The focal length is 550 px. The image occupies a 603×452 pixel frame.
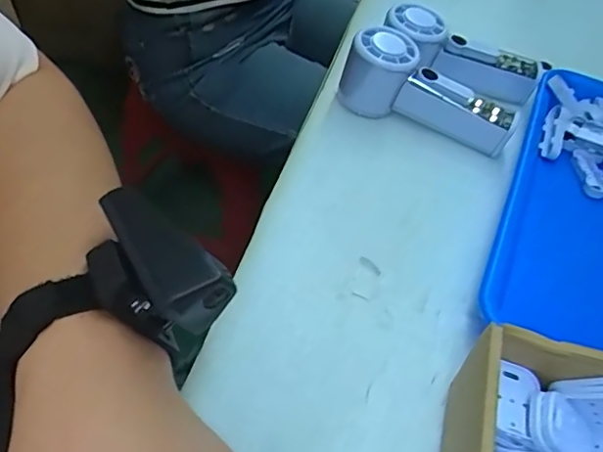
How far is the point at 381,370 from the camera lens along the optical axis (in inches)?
12.97

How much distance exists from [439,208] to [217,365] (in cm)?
21.9

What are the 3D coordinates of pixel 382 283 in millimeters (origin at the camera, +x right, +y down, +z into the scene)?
(55, 39, 371)

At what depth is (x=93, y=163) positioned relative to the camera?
30.3 cm

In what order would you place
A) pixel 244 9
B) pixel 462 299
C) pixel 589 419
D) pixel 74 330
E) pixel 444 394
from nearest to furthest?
1. pixel 74 330
2. pixel 589 419
3. pixel 444 394
4. pixel 462 299
5. pixel 244 9

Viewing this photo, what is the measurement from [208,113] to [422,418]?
0.626m

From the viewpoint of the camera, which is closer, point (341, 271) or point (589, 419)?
point (589, 419)

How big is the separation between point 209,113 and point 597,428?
67.5 centimetres

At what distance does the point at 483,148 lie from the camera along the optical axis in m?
0.472

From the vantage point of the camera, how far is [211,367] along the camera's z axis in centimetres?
31.7

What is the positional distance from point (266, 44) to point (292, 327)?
649 millimetres

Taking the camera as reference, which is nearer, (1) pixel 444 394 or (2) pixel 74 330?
(2) pixel 74 330

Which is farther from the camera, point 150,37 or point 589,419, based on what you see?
point 150,37

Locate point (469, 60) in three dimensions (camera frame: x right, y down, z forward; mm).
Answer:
(155, -153, 507)

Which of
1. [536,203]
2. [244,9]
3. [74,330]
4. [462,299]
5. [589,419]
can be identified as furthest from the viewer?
[244,9]

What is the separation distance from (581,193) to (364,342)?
0.821 ft

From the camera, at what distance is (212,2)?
75.8cm

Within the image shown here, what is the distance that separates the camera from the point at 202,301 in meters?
0.215

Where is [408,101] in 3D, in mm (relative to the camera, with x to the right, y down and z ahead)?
(92, -108, 474)

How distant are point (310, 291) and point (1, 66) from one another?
8.71 inches

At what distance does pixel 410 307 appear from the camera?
36.1cm

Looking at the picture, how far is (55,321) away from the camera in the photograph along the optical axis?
0.214 metres

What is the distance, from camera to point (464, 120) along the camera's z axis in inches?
18.47
